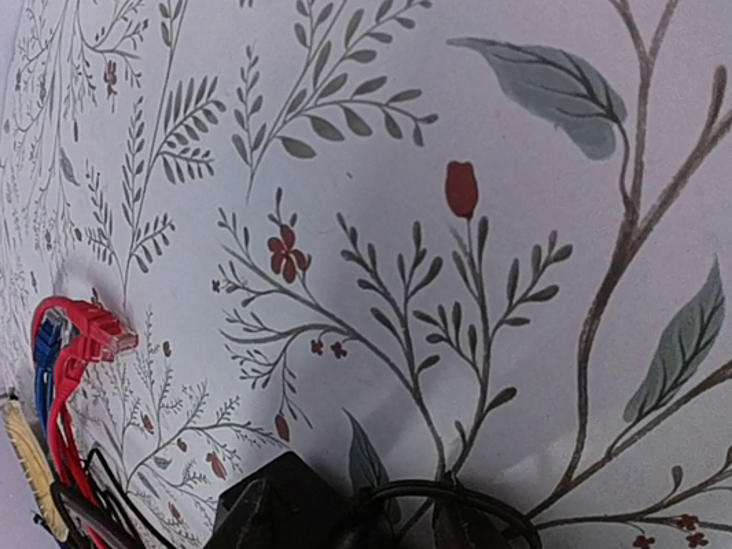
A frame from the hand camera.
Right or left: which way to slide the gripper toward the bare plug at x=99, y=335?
left
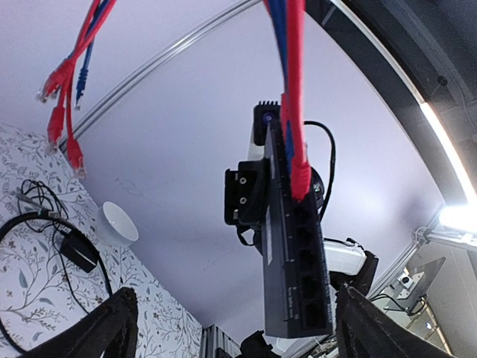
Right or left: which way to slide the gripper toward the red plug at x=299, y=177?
right
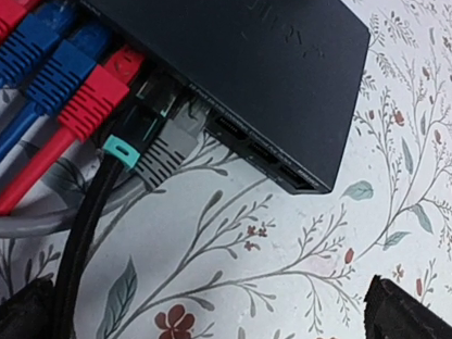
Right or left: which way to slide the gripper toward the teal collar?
left
